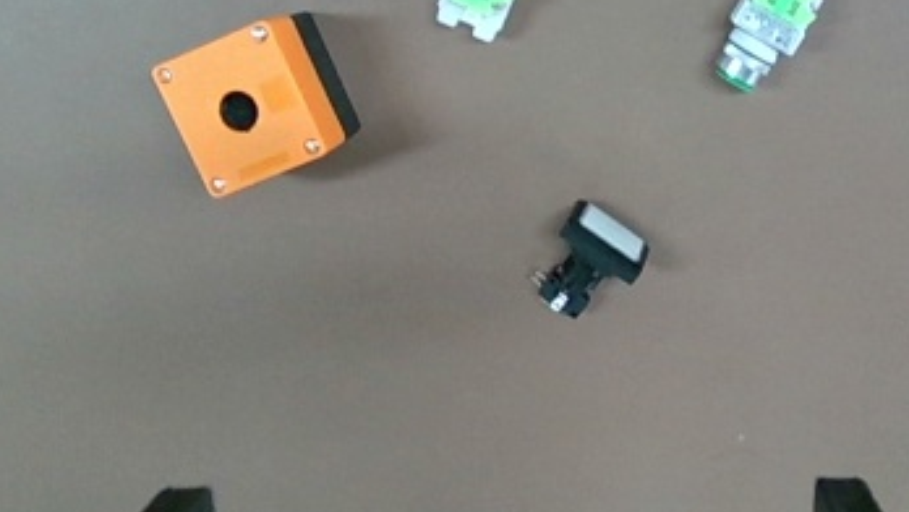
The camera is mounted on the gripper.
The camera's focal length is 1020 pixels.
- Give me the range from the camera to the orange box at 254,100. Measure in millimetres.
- 538 mm
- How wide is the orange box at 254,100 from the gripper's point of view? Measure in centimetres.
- 8.7 cm
